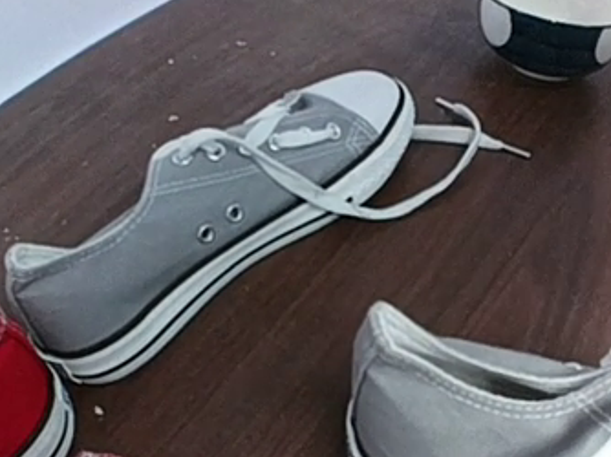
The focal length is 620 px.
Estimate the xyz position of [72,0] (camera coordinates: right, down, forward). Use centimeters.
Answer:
(-21.2, -20.9, 51.2)

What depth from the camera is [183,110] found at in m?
0.430

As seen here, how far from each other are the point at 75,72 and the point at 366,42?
0.243 m

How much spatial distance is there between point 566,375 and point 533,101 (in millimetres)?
284

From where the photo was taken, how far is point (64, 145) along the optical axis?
415 millimetres

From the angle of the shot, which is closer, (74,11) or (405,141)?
(405,141)

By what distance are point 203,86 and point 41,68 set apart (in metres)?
0.171

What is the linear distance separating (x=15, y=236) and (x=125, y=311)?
141 mm

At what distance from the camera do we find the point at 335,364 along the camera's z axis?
27.1 cm

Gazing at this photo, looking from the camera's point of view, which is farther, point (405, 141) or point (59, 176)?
point (59, 176)

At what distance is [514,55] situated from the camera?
0.419 metres

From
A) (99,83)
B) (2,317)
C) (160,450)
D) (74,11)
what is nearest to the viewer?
(2,317)

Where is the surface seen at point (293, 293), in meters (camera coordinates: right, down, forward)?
(-0.006, 0.032, 0.303)

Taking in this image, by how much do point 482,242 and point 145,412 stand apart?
0.630 feet

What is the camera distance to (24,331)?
0.816 feet

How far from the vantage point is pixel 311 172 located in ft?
1.006

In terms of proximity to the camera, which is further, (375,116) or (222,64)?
(222,64)

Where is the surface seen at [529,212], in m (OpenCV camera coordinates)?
(0.127, -0.011, 0.336)

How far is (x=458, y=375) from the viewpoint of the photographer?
7.28 inches

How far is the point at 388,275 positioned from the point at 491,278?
0.053 meters

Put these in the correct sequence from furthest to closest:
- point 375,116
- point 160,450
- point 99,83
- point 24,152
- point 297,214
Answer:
point 99,83 → point 24,152 → point 375,116 → point 297,214 → point 160,450

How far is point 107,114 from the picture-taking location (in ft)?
1.435

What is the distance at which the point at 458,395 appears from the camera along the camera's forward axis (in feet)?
0.599
